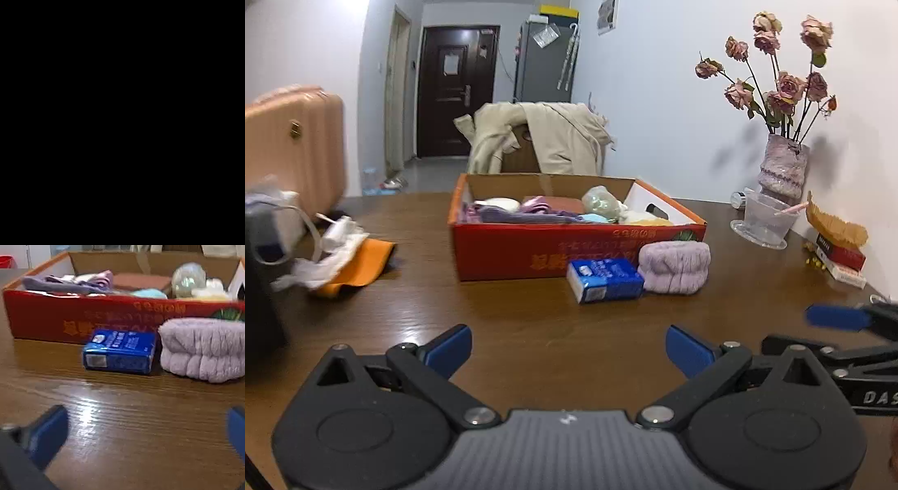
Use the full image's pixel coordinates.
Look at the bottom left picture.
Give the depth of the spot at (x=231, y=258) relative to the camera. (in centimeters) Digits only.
51.8

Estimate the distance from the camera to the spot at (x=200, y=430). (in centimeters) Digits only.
27.6

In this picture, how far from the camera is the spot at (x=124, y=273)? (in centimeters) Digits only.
55.9

